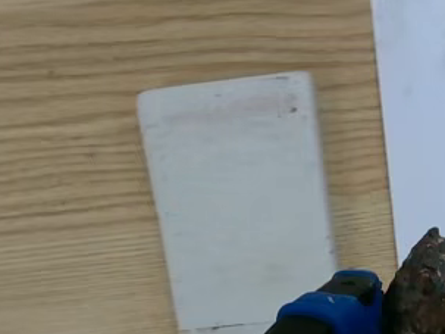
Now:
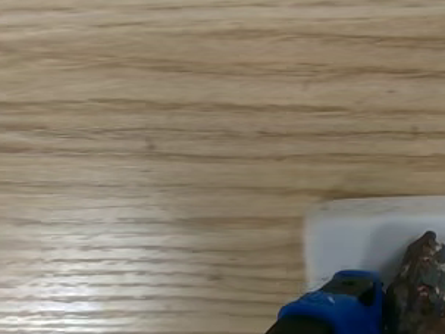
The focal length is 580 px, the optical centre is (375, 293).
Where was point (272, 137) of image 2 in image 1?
[121, 60]
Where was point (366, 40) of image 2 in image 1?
[168, 1]
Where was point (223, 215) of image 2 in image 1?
[95, 111]
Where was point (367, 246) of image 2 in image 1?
[172, 103]
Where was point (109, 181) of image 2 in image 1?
[25, 95]
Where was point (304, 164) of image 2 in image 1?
[141, 74]
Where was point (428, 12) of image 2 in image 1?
out of view
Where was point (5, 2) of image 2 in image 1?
out of view
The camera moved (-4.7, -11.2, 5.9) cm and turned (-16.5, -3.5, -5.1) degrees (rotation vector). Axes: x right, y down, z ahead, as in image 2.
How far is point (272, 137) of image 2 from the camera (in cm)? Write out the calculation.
Match in image 1: (121, 60)
Lens distortion: small
With the camera's turn undone = (121, 60) rotated by (16.5, 3.5, 5.1) degrees = (153, -182)
Shift in y = -182 - 137 = -319 px
Pixels from centre = -182 - 293 = -475 px
Depth = (focal length × move down - pixels from centre × move ahead) / shift = (580 × (-11.2) - (-475) × 5.9) / (-319) = (-6496 - (-2802.5)) / (-319) = -3693.5 / (-319) = 11.6 cm
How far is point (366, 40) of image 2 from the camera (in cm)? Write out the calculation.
Match in image 1: (168, 1)
Lens distortion: small
With the camera's turn undone = (168, 1) rotated by (16.5, 3.5, 5.1) degrees = (206, -263)
Shift in y = -263 - 40 = -303 px
Pixels from centre = -263 - 293 = -556 px
Depth = (focal length × move down - pixels from centre × move ahead) / shift = (580 × (-11.2) - (-556) × 5.9) / (-303) = (-6496 - (-3280.4)) / (-303) = -3215.6 / (-303) = 10.6 cm
